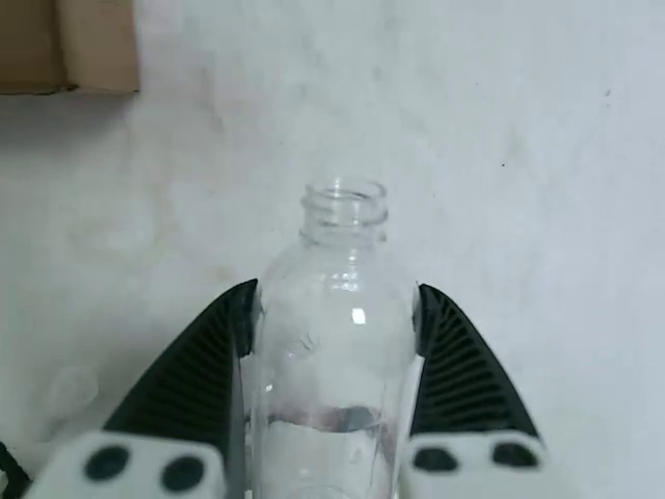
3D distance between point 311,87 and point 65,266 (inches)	6
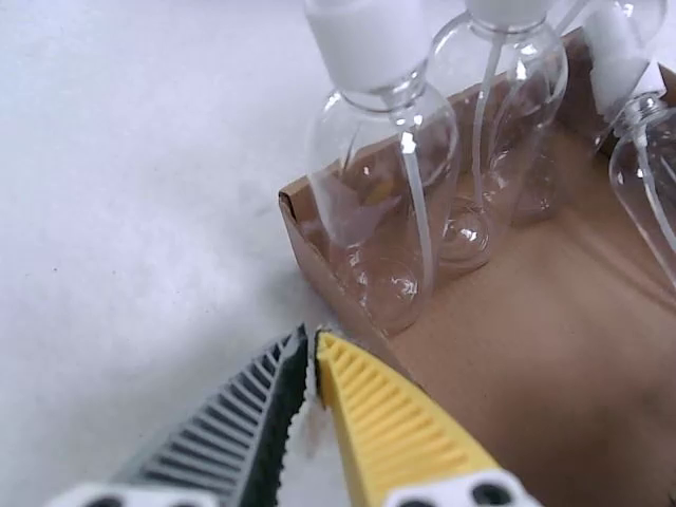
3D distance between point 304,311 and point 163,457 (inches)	4
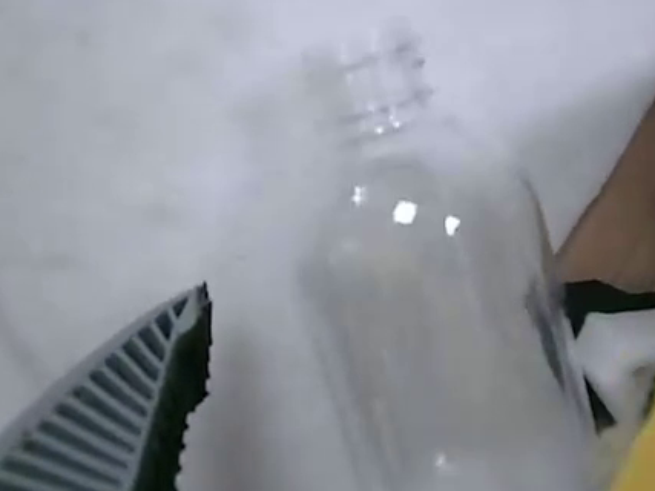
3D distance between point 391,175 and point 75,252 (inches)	3
